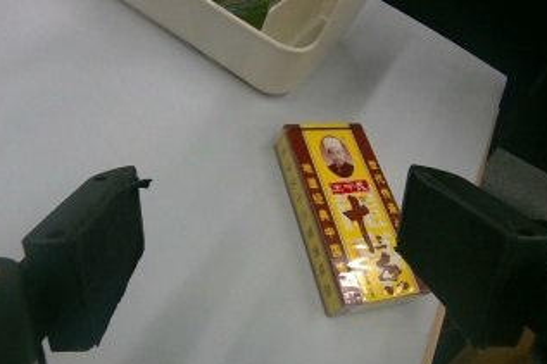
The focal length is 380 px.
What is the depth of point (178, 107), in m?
0.26
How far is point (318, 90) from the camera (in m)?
0.30
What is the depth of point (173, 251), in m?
0.21
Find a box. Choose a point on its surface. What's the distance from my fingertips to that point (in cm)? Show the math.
Where the fingertips would meet: at (265, 191), depth ≈ 10.8 cm
Box: at (345, 207), depth ≈ 22.0 cm
Forward = object depth - fingertip depth = 22.0 - 10.8 = 11.2 cm
Right of the fingertips ≈ 5.2 cm
Down from the fingertips ≈ 0.5 cm
Straight-line distance = √(forward² + right² + down²) = √(11.2² + 5.2² + 0.5²) = 12.4 cm
